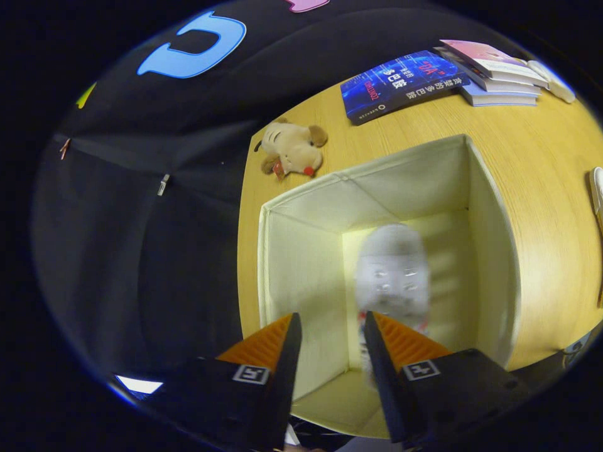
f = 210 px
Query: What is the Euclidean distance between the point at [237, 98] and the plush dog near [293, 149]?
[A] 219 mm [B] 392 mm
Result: B
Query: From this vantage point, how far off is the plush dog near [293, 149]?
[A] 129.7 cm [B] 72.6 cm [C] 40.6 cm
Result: C
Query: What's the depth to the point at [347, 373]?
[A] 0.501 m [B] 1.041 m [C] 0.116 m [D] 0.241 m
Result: D
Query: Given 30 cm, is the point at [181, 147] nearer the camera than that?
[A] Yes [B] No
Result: B
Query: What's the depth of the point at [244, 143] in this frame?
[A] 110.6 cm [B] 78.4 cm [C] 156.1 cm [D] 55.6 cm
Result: B
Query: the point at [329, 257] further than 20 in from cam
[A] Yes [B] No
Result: B
